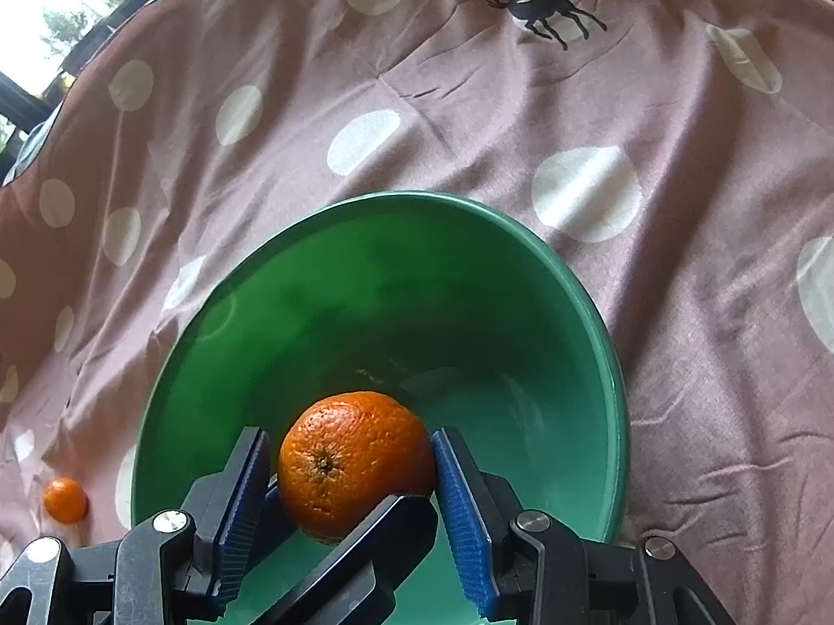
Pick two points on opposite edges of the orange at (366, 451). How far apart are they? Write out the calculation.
True size ≈ 4.2 cm
Edges: (279, 495), (423, 424)
Size in the image = √((423 - 279)² + (495 - 424)²) = 161 px
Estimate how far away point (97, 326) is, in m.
0.476
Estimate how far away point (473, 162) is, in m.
0.255
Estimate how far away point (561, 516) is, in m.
0.140
